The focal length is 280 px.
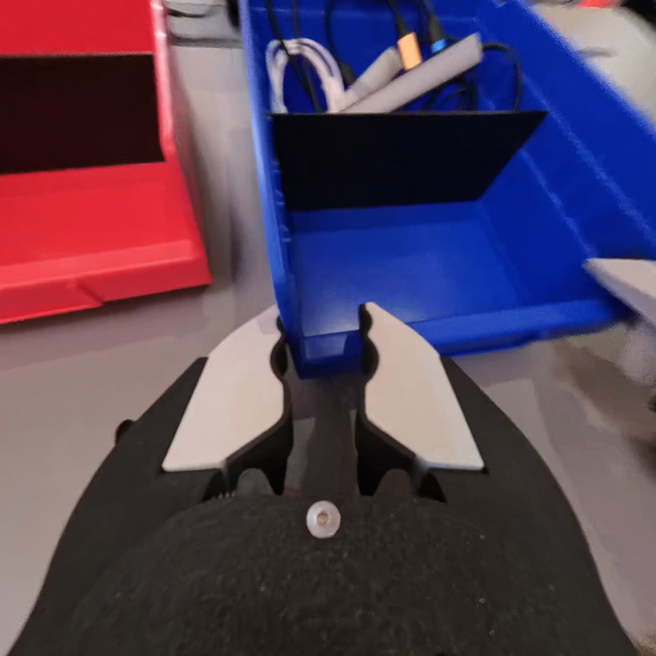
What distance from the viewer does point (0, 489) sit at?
14.0 cm

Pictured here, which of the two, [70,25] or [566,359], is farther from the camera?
[70,25]

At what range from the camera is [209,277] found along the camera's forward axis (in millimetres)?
166

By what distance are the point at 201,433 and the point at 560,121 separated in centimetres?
28.3

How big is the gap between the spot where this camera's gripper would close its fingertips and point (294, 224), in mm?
120

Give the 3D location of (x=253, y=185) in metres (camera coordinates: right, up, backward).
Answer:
(-0.068, 0.129, -0.249)

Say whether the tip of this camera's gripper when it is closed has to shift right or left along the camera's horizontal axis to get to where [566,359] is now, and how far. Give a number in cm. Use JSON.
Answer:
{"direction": "right", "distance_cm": 17.8}

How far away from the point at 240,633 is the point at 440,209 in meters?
0.29

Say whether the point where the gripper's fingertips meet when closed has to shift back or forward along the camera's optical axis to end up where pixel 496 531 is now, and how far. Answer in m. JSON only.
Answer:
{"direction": "back", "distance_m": 0.092}

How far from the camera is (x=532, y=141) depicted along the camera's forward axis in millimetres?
209

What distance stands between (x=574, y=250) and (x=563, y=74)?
12.1 centimetres

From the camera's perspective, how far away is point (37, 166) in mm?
220

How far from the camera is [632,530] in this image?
161mm

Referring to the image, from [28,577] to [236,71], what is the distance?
461 mm

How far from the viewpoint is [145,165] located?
24.0 centimetres

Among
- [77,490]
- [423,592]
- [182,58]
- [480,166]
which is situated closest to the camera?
[423,592]

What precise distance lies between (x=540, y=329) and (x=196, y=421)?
0.17 m

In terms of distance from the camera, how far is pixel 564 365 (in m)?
0.20

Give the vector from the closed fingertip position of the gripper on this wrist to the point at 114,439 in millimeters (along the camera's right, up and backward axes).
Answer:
(-118, -72, -11)

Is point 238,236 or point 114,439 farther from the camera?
point 238,236

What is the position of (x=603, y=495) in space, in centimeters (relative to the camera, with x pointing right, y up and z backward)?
(16.8, -10.2, -16.8)

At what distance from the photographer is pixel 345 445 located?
6.52 inches

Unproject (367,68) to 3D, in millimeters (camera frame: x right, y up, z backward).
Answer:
(37, 244, -258)

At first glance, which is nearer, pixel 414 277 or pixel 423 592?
pixel 423 592

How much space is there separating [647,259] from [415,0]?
0.26m

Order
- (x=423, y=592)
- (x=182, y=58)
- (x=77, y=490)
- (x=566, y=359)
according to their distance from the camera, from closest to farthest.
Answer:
1. (x=423, y=592)
2. (x=77, y=490)
3. (x=566, y=359)
4. (x=182, y=58)

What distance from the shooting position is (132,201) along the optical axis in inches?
8.78
